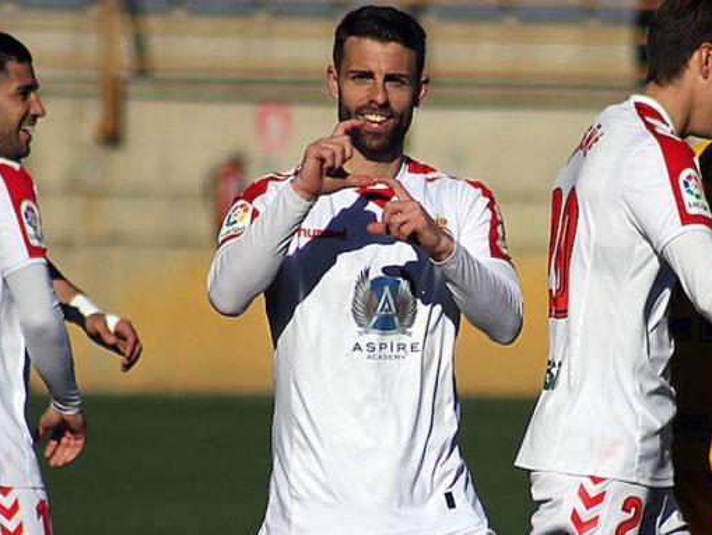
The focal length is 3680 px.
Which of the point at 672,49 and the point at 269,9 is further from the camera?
the point at 269,9

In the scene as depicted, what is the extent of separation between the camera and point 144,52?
3751cm

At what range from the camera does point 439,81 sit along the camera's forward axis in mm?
36683

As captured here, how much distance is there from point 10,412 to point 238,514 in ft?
30.8

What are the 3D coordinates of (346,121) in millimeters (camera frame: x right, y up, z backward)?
(-27, 409, -10282)

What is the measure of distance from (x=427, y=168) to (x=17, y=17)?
88.8ft

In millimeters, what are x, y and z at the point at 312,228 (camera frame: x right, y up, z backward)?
(-124, 110, -10524)

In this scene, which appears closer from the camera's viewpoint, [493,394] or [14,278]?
[14,278]

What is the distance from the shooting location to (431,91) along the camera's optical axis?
36.0 m

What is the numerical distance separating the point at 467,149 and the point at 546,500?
25113mm

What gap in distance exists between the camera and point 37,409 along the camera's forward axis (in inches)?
1128

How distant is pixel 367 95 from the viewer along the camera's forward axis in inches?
408

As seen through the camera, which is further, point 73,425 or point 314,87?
point 314,87

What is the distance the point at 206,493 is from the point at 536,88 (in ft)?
49.4

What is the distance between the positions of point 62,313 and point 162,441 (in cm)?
1504

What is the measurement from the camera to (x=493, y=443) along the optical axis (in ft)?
85.4

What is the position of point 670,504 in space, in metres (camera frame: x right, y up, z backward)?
(0.90, -0.67, -10.46)

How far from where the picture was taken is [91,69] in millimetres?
36516

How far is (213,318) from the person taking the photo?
34.7 meters

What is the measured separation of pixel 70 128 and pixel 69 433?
23607mm

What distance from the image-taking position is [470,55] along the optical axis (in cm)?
3771
